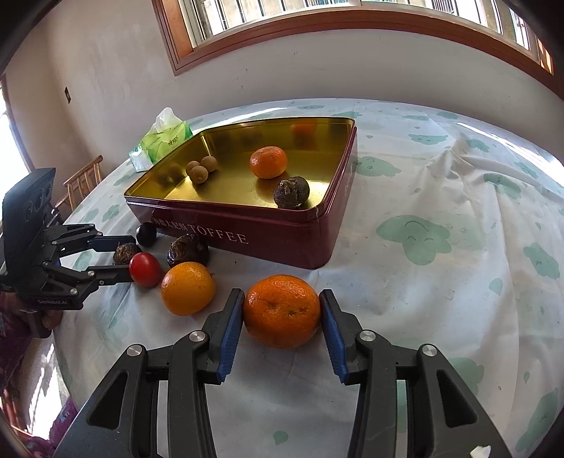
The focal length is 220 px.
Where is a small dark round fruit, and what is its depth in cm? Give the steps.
Pixel: (292, 191)
Opposite edges: (274, 192), (309, 192)
Size in pixels = 309 - 274 = 35 px
Real size ≈ 3.1 cm
Distance from the camera = focal length · real size / size in pixels = 220 · 3.1 / 35 = 19.5 cm
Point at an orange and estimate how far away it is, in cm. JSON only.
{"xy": [281, 307], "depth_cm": 9.8}
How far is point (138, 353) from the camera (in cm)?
6.0
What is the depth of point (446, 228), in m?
0.146
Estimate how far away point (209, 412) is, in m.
0.092
